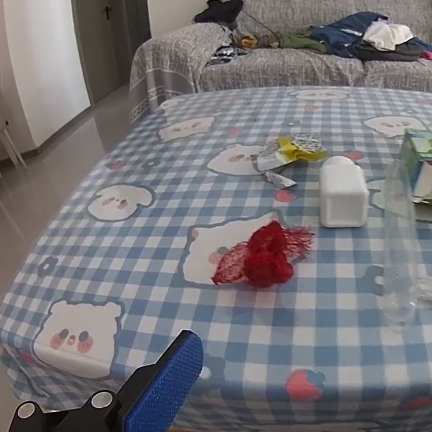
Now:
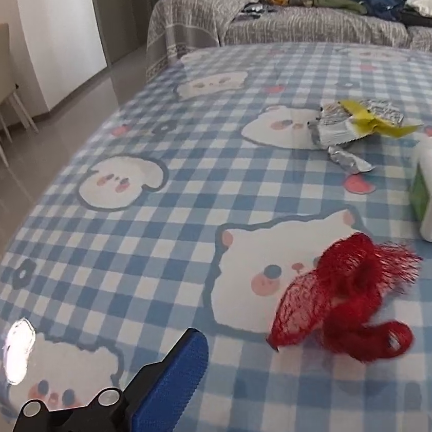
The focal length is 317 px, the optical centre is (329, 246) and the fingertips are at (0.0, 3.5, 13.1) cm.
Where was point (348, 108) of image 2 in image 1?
[280, 143]
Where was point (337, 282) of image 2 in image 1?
[257, 250]
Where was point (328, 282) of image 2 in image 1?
[253, 251]
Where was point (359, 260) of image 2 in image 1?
[272, 237]
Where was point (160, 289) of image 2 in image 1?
[150, 265]
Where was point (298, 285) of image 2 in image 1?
[233, 253]
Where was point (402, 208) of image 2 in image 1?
[314, 208]
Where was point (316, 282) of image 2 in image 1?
[246, 252]
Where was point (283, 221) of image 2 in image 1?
[231, 221]
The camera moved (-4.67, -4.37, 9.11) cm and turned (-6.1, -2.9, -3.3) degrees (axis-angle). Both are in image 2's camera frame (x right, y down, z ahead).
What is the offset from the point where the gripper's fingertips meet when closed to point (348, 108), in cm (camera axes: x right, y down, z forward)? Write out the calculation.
In image 1: (280, 143)
Lens distortion: too large to triangulate
Depth ≈ 24.2 cm
Right of the camera ≈ 1.6 cm
Down from the camera ≈ -11.3 cm
From the fingertips = (right, down, depth) - fingertips = (1.6, -11.3, 24.2) - (0.0, 3.5, 13.1) = (1.6, -14.8, 11.1) cm
Between the fingers? no
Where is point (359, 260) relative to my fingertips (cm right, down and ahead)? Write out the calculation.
In image 1: (272, 237)
Lens distortion: small
With the camera's turn undone = (272, 237) rotated by (6.1, 2.9, 3.3) degrees = (290, 200)
Parallax in x = 290 - 359 = -69 px
Pixels from centre = 290 - 329 = -39 px
Depth = (focal length × move right - pixels from centre × move ahead) / parallax = (317 × (-4.67) - (-39) × 9.11) / (-69) = (-1480.39 - (-355.29)) / (-69) = -1125.1 / (-69) = 16.3 cm
Right of the camera = (x - centre x) × depth / focal length = (359 - 329) × 16.3 / 317 = 1.5 cm
Down from the camera = (y - centre y) × depth / focal length = (260 - 246) × 16.3 / 317 = 0.7 cm
From the fingertips = (right, down, depth) - fingertips = (1.5, 0.7, 16.3) - (0.0, 3.5, 13.1) = (1.5, -2.8, 3.2) cm
Between the fingers? no
